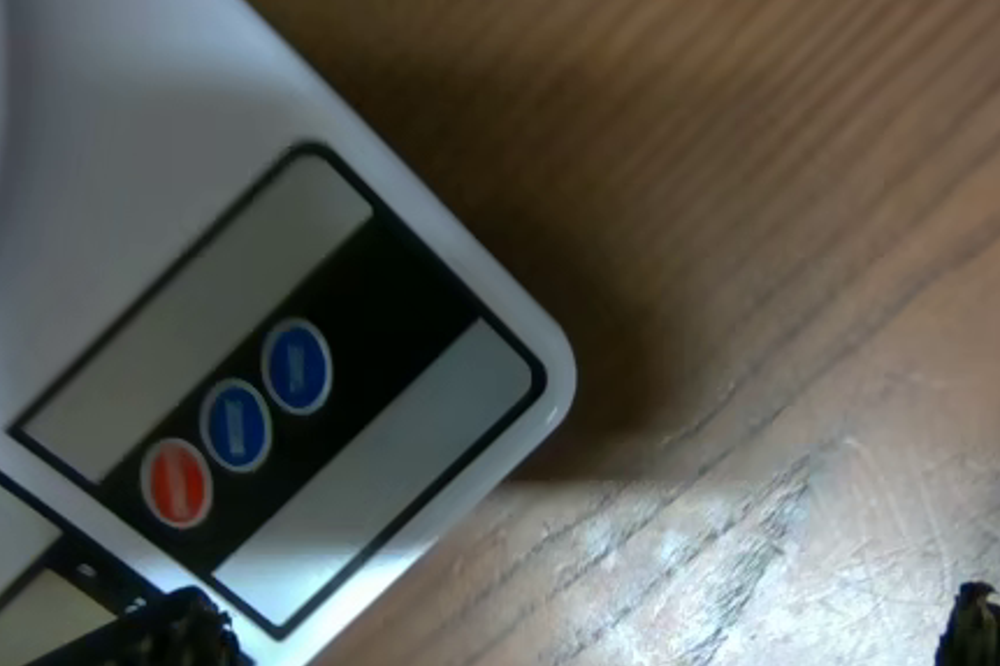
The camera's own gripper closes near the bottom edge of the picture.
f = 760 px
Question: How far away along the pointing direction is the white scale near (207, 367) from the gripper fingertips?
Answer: about 1.5in

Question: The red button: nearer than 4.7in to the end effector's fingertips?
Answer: yep

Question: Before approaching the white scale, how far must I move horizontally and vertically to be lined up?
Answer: left by 2.4in / up by 0.8in

